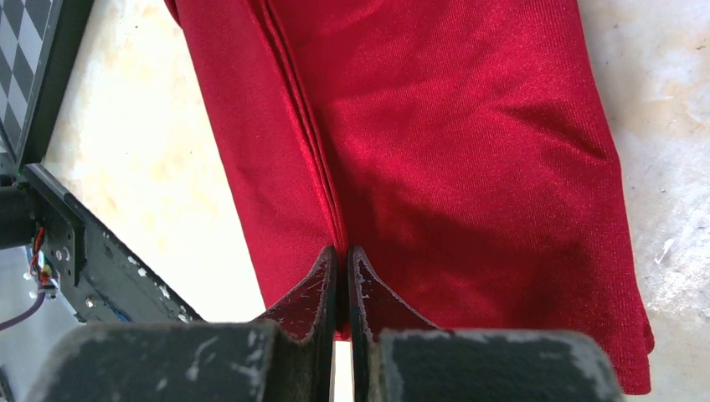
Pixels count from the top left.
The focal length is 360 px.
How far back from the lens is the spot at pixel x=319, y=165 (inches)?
roughly 5.9 in

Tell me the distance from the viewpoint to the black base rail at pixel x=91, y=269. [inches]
roughly 13.3 in

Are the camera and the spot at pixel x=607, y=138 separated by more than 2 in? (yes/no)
yes

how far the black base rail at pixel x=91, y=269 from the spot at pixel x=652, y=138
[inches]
roughly 16.4 in

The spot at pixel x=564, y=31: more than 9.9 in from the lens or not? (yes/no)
no

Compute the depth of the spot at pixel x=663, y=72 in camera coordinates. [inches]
roughly 3.8 in

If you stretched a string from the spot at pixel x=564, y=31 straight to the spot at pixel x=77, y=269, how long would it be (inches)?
roughly 16.5 in

